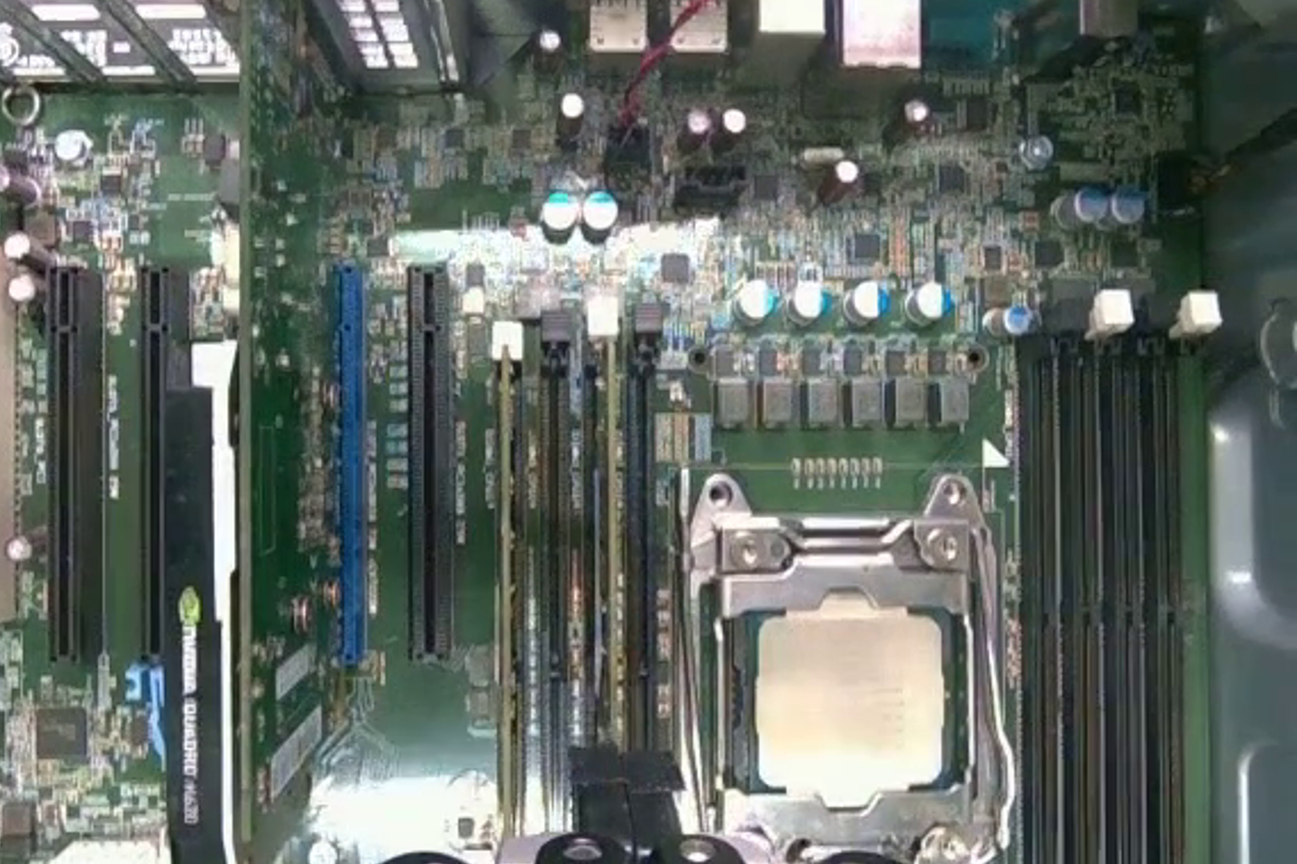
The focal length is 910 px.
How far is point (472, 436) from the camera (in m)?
0.21
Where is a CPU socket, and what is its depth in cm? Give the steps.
Location: (853, 728)
Edges: (705, 679), (999, 679)
Apparent size = 999 - 705 = 294 px
True size ≈ 6.9 cm
Depth = focal length · true size / apparent size = 910 · 6.9 / 294 = 21.4 cm
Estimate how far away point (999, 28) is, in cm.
21.3
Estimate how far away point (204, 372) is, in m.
0.15
